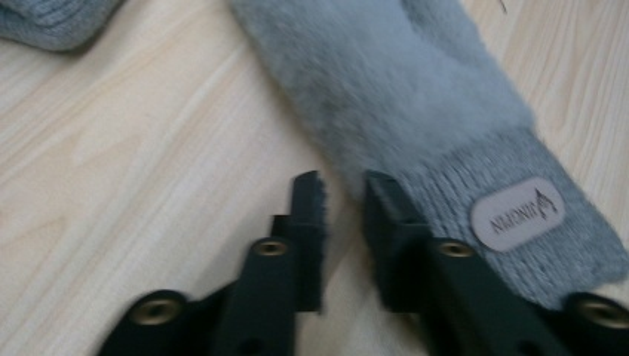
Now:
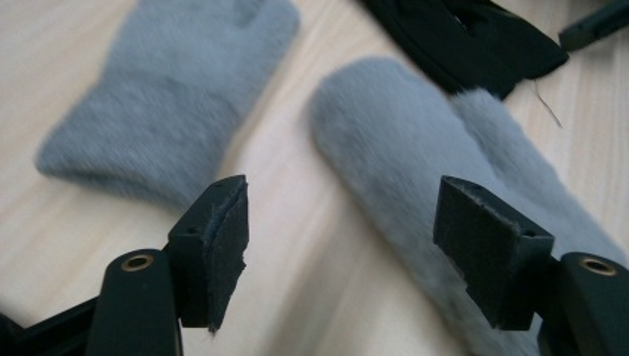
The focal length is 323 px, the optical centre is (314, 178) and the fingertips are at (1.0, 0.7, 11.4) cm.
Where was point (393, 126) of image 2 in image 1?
out of view
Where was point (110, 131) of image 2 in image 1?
out of view
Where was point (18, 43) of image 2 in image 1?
out of view
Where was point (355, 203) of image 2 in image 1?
[262, 64]
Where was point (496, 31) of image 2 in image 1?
out of view
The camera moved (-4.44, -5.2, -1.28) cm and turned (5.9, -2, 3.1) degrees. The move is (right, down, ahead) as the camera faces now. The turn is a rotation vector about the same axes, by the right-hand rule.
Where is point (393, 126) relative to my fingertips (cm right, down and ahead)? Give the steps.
Match in image 1: out of view, so can't triangulate
Estimated depth ≈ 16.7 cm
Right of the camera = (x - centre x) * depth / focal length = (393 - 314) * 16.7 / 323 = 4.1 cm
Down from the camera = (y - centre y) * depth / focal length = (126 - 178) * 16.7 / 323 = -2.7 cm
Offset = (right, down, depth) - fingertips = (4.1, -2.7, 16.7) - (1.0, 0.7, 11.4) = (3.1, -3.4, 5.3) cm
Would closing now pinch that exact spot? no
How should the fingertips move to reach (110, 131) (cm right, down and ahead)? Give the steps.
Match in image 1: out of view, so can't triangulate
Estimated depth ≈ 14.6 cm
Right of the camera = (x - centre x) * depth / focal length = (110 - 314) * 14.6 / 323 = -9.2 cm
Down from the camera = (y - centre y) * depth / focal length = (131 - 178) * 14.6 / 323 = -2.1 cm
Offset = (right, down, depth) - fingertips = (-9.2, -2.1, 14.6) - (1.0, 0.7, 11.4) = (-10.2, -2.8, 3.2) cm
Would closing now pinch that exact spot? no
